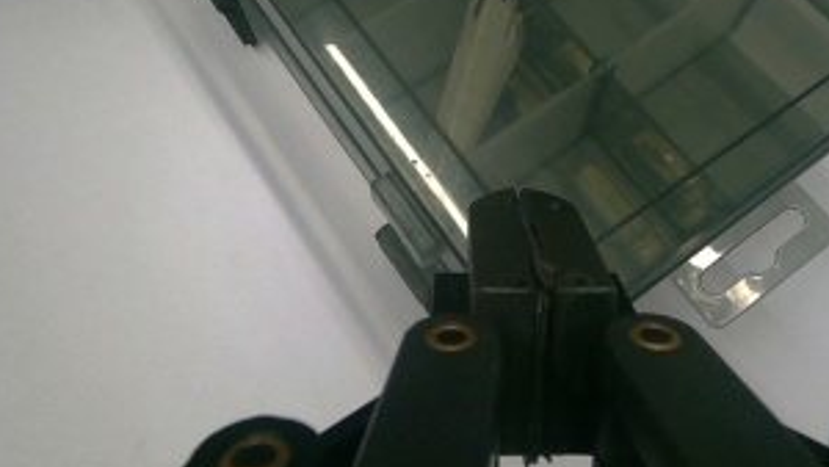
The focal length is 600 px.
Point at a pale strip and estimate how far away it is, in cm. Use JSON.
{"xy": [476, 67], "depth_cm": 17.4}
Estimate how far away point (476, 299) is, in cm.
7.9
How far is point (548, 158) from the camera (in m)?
0.170
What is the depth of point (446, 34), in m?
0.180
